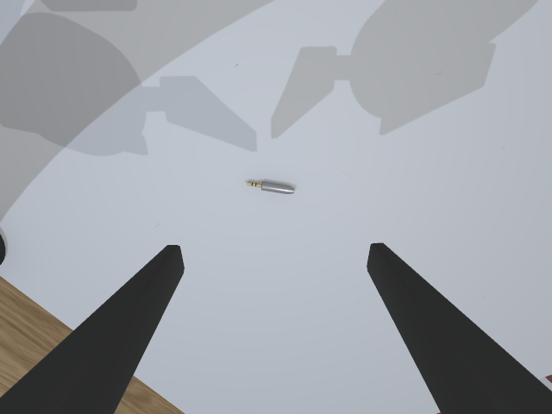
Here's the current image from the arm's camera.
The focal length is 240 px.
**The plug at (273, 187) vs the point at (84, 228), closer to tool tip?**
plug at (273, 187)

**The point at (462, 291) vs the point at (385, 156), closer to tool tip?**
point at (385, 156)

